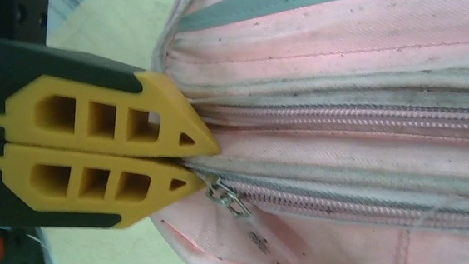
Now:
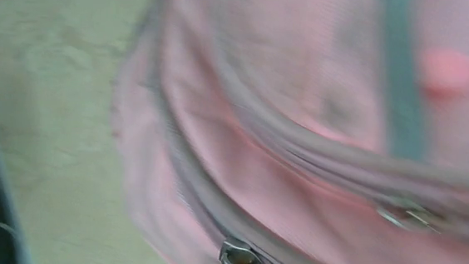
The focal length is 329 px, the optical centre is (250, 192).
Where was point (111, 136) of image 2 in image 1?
hidden
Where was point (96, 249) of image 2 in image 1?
[100, 247]
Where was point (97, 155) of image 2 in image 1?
hidden
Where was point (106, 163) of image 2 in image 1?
hidden
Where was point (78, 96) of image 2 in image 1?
hidden
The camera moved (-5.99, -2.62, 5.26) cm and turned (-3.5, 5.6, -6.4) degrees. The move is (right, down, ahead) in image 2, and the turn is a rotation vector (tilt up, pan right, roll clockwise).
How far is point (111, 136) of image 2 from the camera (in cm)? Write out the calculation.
In image 1: hidden, so can't triangulate
Depth ≈ 27.1 cm
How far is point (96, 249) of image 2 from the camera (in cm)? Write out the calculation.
In image 1: (100, 247)
Lens distortion: small
Without the rotation = (100, 247) rotated by (3.5, -5.6, 6.4) degrees = (56, 209)
Parallax in x = 56 − 96 = -40 px
Pixels from centre = 56 − 250 = -194 px
Depth = (focal length × move right − pixels from centre × move ahead) ÷ parallax = (329 × (-5.99) − (-194) × 5.26) ÷ (-40) = (-1970.71 − (-1020.44)) ÷ (-40) = -950.27 ÷ (-40) = 23.8 cm
